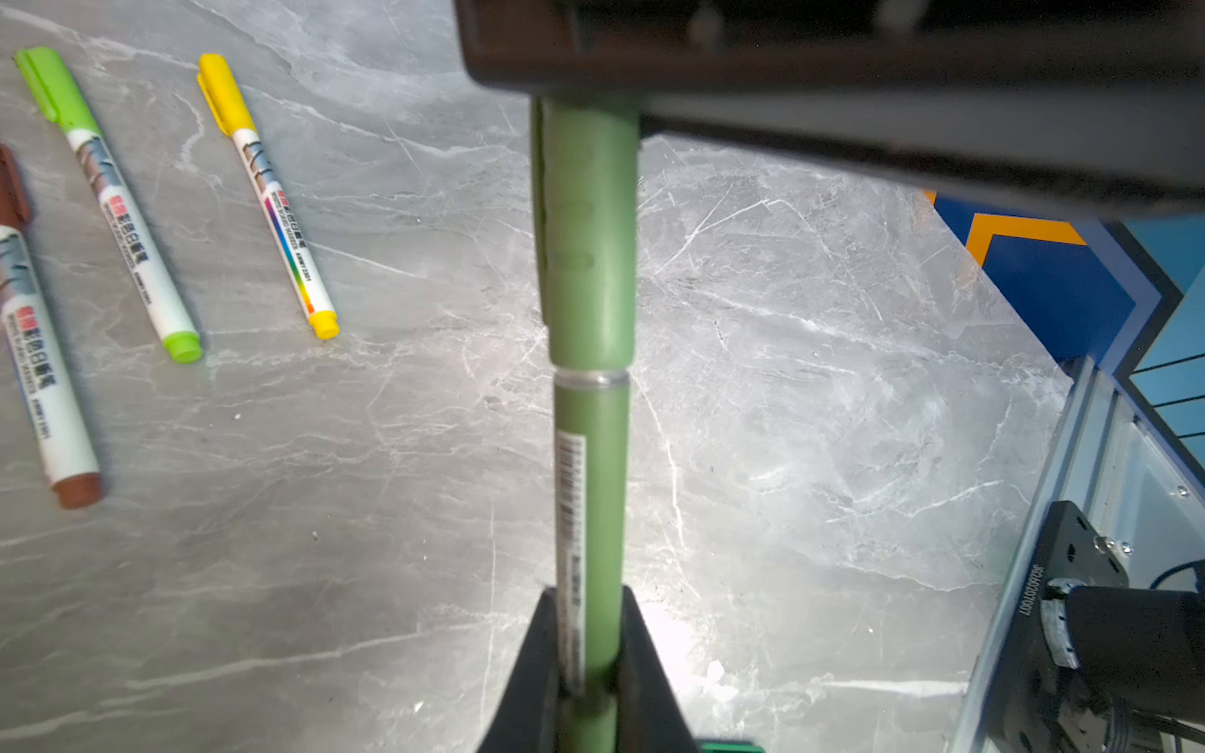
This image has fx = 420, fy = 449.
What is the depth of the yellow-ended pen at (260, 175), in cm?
19.3
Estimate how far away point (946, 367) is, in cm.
33.7
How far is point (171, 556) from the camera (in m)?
0.141
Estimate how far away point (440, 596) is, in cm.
16.4
